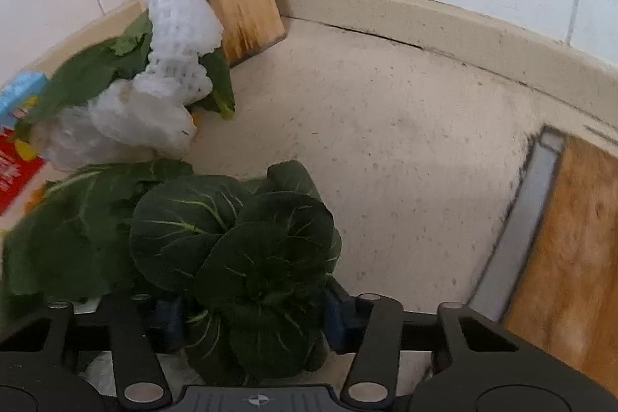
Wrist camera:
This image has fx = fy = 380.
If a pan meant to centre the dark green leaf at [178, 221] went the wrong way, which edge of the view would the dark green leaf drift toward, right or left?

Left

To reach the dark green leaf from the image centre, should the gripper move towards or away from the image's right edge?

Away from

